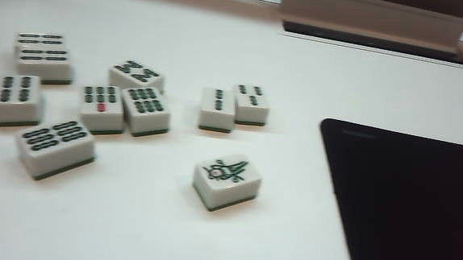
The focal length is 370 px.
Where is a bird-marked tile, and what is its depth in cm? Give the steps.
Position in the image: (226, 180)
Opposite edges: (195, 189), (257, 171)
Size in pixels = √((257 - 195)² + (189 - 171)²) = 65 px
Real size ≈ 4.9 cm
Depth = focal length × real size / size in pixels = 370 × 4.9 / 65 = 27.9 cm
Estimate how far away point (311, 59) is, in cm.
53.7
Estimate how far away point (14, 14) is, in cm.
45.0
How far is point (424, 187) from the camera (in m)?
0.35
